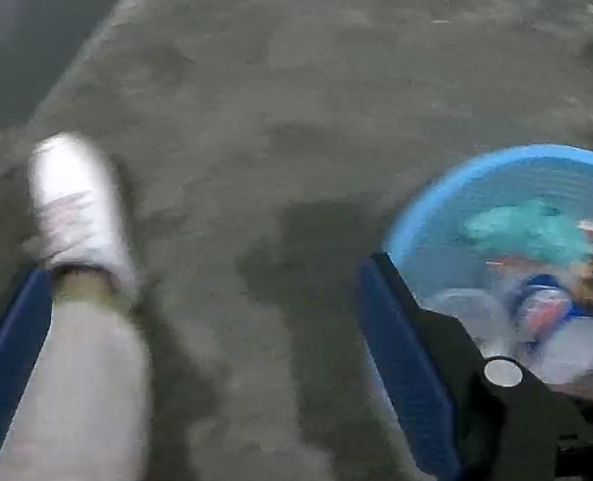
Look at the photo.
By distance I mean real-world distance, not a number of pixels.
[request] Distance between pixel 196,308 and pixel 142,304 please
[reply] I get 3.7 inches.
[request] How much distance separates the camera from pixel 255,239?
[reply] 29.3 inches, roughly.
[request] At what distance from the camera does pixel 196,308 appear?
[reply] It's about 28.8 inches away.
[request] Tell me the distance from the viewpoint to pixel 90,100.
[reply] 40.3 inches, roughly.
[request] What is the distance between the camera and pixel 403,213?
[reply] 26.6 inches from the camera.
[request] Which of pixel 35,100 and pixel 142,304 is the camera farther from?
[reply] That's pixel 35,100.
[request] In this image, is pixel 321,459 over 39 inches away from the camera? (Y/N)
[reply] N.
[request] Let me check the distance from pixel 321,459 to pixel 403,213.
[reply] Best guess: 12.4 inches.
